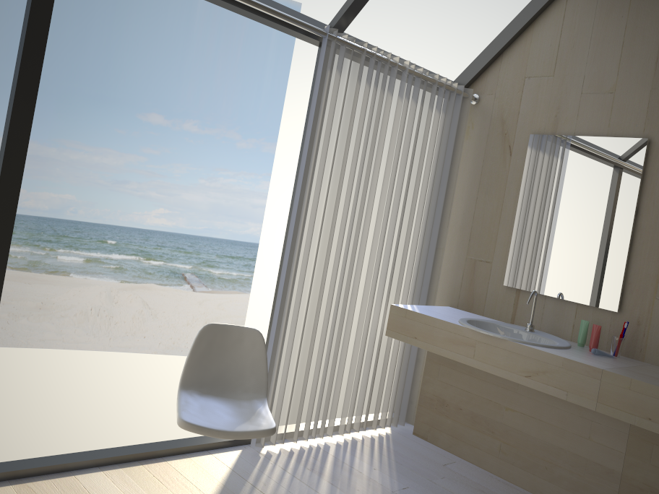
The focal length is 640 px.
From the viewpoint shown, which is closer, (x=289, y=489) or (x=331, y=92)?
(x=289, y=489)

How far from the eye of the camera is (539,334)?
10.8 feet

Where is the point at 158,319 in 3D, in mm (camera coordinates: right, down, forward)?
(-3496, 1478, 13297)

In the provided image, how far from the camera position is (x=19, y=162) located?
2352 millimetres

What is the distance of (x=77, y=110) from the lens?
475 inches

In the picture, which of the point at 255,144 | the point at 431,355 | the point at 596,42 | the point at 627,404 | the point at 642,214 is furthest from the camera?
the point at 255,144

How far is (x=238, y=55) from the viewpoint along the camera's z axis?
521 inches

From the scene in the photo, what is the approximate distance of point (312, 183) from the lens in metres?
3.17

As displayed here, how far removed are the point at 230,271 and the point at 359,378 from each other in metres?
10.4

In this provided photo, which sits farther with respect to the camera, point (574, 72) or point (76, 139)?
point (76, 139)

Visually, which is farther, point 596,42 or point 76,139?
point 76,139

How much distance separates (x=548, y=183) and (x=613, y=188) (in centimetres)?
36

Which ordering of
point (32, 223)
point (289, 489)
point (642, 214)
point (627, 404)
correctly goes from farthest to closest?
point (32, 223)
point (642, 214)
point (289, 489)
point (627, 404)

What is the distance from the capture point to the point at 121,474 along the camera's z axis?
2.72 meters

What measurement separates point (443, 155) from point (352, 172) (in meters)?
0.74

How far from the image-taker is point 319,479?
300 cm

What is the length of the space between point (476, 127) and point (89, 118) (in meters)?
10.1

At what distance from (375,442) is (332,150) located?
64.7 inches

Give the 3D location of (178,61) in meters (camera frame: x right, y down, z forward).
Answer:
(-3.04, -3.75, 12.78)

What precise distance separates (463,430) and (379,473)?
0.65 m

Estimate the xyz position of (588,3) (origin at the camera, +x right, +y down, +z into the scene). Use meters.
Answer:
(1.41, -1.33, 3.39)

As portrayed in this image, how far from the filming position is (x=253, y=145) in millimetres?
13601

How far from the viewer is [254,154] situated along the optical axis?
1363 centimetres
